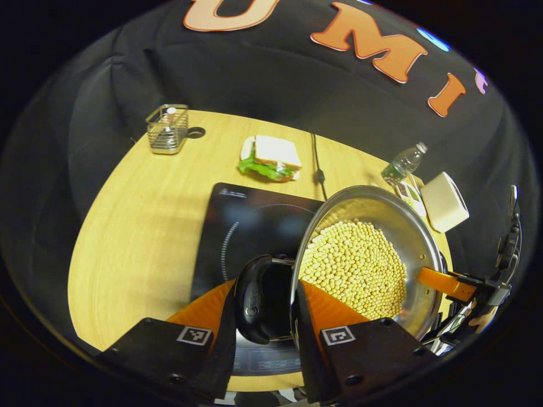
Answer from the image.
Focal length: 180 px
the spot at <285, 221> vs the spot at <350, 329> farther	The spot at <285, 221>.
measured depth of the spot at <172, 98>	44 cm.
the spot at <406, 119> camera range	45 cm.
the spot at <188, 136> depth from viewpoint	40 cm.
